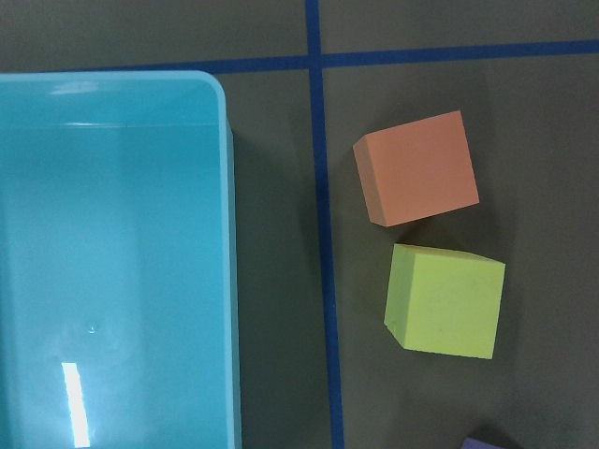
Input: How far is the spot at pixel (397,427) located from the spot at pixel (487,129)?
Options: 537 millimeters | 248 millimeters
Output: 248 millimeters
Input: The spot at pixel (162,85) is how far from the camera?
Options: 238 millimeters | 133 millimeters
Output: 238 millimeters
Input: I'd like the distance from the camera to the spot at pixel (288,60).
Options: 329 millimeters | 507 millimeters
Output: 329 millimeters
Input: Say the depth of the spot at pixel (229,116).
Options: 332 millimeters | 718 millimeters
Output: 332 millimeters
